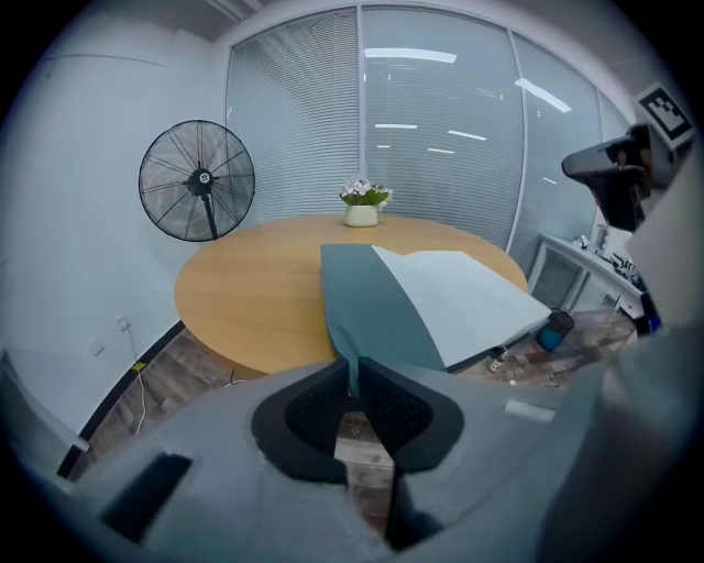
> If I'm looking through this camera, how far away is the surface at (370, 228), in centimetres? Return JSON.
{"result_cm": 57.3}
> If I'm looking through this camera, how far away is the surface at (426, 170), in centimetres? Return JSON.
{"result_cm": 84.9}
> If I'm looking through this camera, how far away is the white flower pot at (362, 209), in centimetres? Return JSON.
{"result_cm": 55.6}
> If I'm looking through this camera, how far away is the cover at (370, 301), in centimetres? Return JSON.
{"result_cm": 16.0}
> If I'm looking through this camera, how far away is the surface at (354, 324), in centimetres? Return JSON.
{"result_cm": 14.2}
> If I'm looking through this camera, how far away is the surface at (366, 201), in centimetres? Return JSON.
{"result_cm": 55.5}
